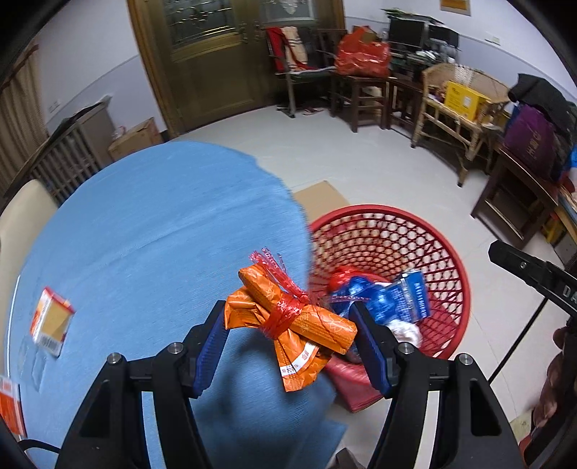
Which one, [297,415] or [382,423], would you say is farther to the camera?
[382,423]

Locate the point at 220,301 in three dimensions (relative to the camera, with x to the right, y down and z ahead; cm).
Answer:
(-3.6, 2.9, 11.3)

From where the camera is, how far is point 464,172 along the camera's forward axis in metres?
1.03

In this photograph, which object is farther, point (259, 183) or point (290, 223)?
point (259, 183)

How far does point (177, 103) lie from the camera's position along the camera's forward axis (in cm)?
179.6

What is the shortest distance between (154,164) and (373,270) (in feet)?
1.61

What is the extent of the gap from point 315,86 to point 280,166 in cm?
153.6

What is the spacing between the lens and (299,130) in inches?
66.17

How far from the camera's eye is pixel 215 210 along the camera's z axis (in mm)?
265

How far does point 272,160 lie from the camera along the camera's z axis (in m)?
1.43

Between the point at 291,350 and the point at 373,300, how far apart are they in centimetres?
16.6

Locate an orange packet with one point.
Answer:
[9, 411]

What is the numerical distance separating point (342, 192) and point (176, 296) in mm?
1102

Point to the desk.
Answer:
(144, 234)

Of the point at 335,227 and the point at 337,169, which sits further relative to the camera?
the point at 337,169

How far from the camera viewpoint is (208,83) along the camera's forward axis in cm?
177.1

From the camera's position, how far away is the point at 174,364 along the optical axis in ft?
0.21

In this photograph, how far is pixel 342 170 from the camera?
50.33 inches

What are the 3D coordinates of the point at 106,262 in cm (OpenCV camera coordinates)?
(-26.1, 2.1, 24.1)
